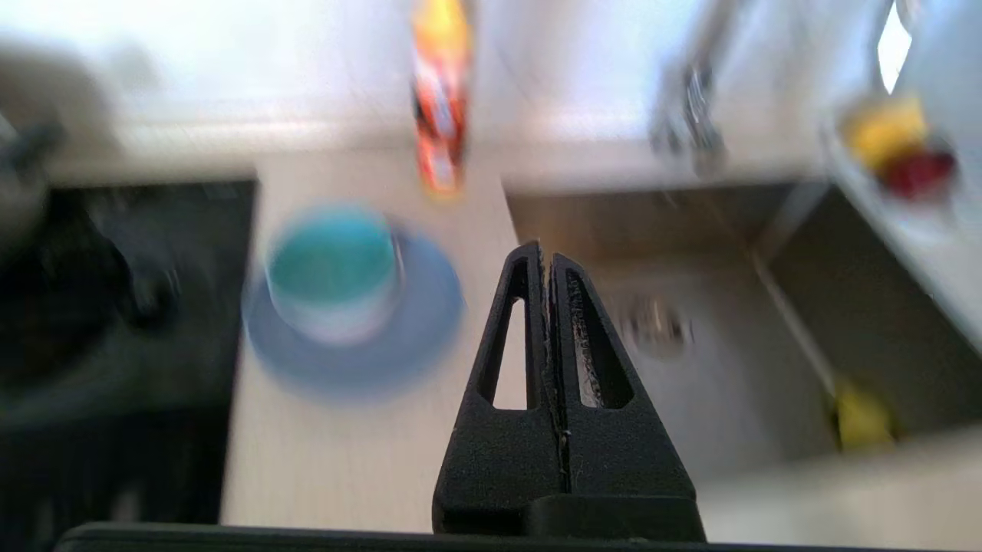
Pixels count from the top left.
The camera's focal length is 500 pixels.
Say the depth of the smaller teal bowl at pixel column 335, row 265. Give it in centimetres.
roughly 48.4cm
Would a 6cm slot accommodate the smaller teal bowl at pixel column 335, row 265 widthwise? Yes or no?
no
